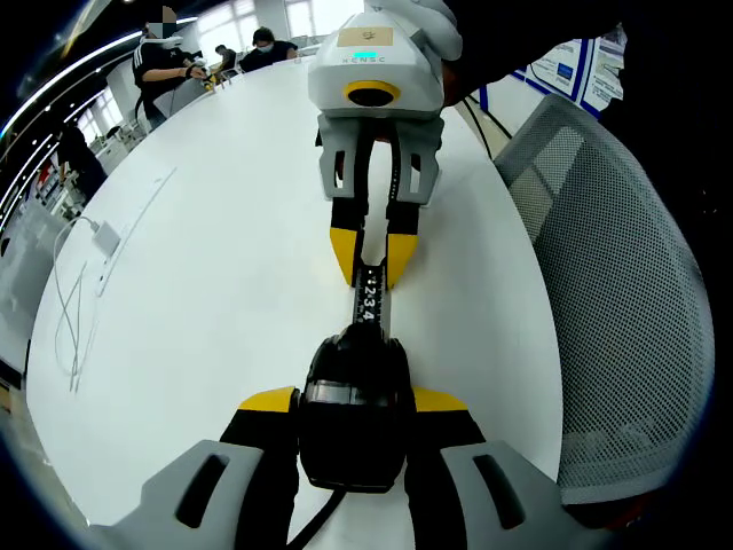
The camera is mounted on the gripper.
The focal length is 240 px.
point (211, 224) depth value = 0.255 m
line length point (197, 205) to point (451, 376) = 0.370 m
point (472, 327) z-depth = 0.180 m
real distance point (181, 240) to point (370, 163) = 0.267 m
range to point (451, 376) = 0.163 m
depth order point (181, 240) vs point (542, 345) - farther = point (181, 240)
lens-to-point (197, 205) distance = 0.279 m
